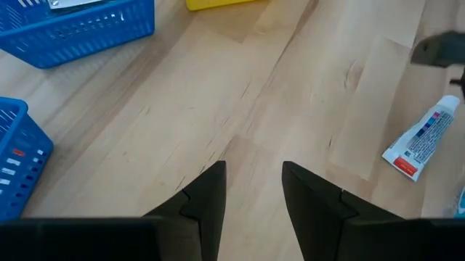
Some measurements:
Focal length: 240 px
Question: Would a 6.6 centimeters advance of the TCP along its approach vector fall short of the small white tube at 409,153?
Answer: Yes

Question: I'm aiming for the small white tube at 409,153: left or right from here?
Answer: Right

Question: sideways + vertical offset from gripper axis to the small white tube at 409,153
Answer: Right: 16.0 centimeters / down: 4.1 centimeters

